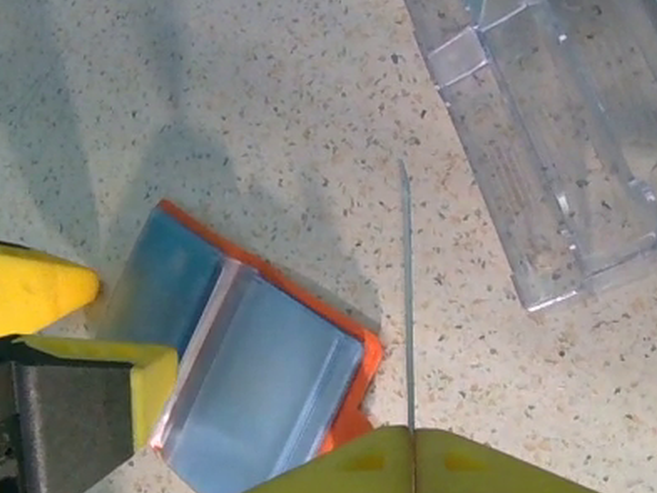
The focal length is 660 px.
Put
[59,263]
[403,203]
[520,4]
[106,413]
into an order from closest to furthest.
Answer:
[520,4], [106,413], [403,203], [59,263]

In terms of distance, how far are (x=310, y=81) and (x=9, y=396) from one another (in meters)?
0.171

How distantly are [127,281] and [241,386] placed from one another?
8.7cm

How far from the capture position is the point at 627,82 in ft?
0.721

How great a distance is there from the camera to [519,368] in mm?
232

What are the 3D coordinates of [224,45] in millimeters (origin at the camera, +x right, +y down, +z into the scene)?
(-51, -100, 329)

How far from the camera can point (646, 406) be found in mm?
208

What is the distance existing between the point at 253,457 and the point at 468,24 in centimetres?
19.8

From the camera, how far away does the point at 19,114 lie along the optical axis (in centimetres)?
41.4

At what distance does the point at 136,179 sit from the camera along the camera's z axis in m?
0.352

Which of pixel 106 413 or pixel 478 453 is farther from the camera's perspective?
pixel 106 413

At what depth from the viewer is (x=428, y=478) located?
75 mm

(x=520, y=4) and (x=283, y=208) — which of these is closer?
(x=520, y=4)

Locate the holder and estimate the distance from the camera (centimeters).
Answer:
(263, 373), 28.0 centimeters

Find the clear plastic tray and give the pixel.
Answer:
[606, 164]

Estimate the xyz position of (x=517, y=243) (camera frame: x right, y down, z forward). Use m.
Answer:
(0.070, -0.001, 0.237)

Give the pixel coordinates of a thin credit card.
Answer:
[408,298]

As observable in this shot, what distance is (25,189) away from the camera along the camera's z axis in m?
0.402

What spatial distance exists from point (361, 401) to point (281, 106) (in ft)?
0.452

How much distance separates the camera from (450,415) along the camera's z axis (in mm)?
245
